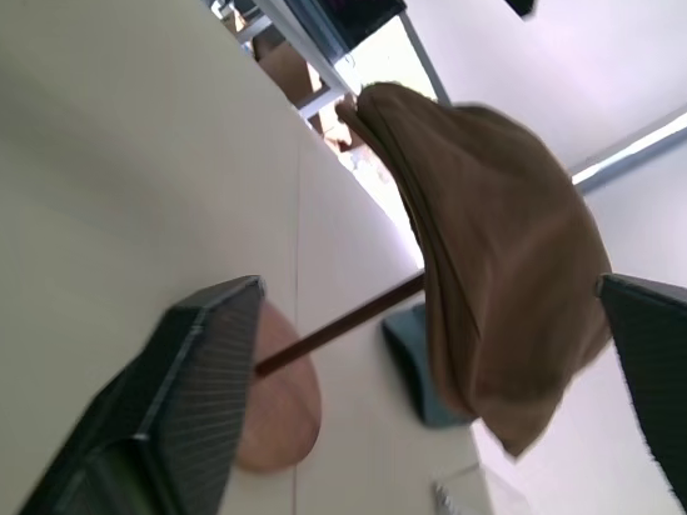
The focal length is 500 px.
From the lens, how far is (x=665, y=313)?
78 millimetres

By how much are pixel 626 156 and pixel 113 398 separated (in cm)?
117.6

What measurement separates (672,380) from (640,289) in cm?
1.9

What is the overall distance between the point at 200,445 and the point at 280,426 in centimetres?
30.5

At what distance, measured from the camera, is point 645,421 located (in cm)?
8.8

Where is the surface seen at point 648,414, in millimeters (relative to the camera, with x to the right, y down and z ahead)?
(55, 28, 86)

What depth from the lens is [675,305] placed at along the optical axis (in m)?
0.08

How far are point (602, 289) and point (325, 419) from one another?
0.36m

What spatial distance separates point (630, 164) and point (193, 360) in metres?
1.16

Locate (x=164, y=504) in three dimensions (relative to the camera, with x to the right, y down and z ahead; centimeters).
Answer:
(-2.3, 3.2, 6.4)

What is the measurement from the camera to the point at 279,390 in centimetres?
38.1

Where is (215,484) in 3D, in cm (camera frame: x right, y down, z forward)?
(-2.0, 3.6, 7.7)

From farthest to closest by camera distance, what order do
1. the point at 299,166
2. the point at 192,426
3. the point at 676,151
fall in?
the point at 676,151 → the point at 299,166 → the point at 192,426

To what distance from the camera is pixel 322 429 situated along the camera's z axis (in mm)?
415

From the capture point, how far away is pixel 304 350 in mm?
322

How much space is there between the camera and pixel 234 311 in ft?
0.28

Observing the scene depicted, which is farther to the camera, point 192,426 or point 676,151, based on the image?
point 676,151

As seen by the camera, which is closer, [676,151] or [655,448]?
[655,448]

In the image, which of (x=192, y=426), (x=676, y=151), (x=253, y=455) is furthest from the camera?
(x=676, y=151)

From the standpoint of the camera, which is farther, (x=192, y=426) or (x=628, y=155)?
(x=628, y=155)

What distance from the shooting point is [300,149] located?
725 millimetres

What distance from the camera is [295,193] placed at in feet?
2.05

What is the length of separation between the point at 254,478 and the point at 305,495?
5.5 cm
